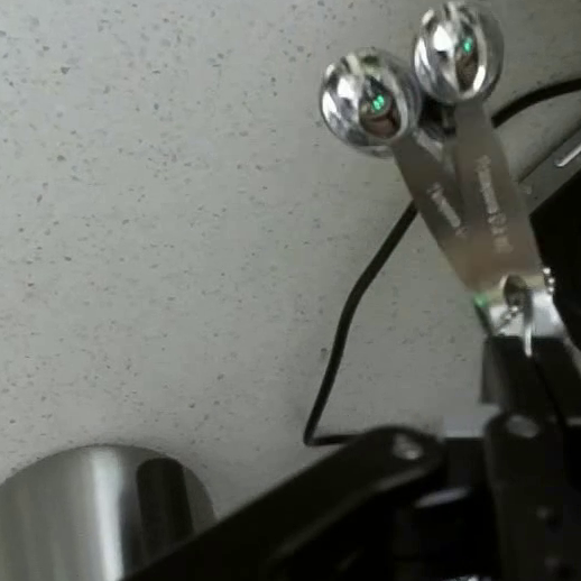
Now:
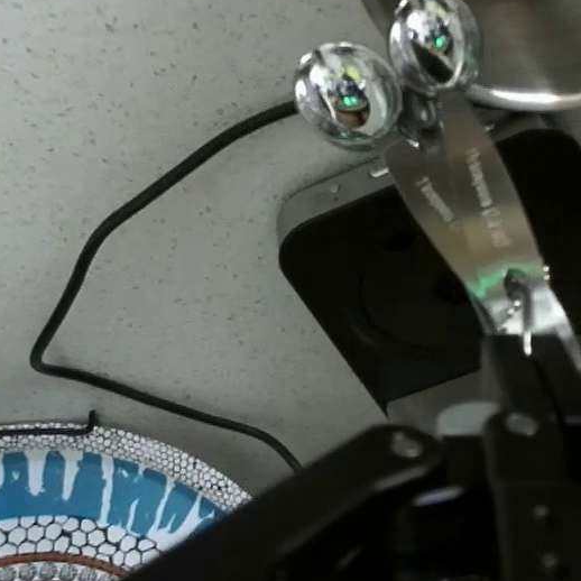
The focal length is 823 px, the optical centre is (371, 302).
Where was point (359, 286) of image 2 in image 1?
[569, 268]
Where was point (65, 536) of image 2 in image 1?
out of view
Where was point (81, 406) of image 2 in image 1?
hidden
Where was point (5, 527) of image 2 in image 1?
out of view
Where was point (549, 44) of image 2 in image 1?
out of view
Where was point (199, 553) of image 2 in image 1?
on the gripper
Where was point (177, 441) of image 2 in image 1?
hidden
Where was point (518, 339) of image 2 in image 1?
on the gripper
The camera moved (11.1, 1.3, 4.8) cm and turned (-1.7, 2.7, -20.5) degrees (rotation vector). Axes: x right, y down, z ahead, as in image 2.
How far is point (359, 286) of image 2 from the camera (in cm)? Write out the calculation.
In image 1: (569, 268)
Lens distortion: small
Corrected for the turn = (569, 268) rotated by (1.7, -2.7, 20.5) degrees = (533, 309)
Shift in x = 533 - 359 = 174 px
Pixels from centre = 533 - 371 = 162 px
Depth = (focal length × move right - pixels from centre × move ahead) / shift = (823 × 11.1 - 162 × 4.8) / 174 = (9135.3 - 777.6) / 174 = 8357.7 / 174 = 48.0 cm
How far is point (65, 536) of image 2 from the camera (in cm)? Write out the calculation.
In image 1: out of view, so can't triangulate
Depth ≈ 57.7 cm
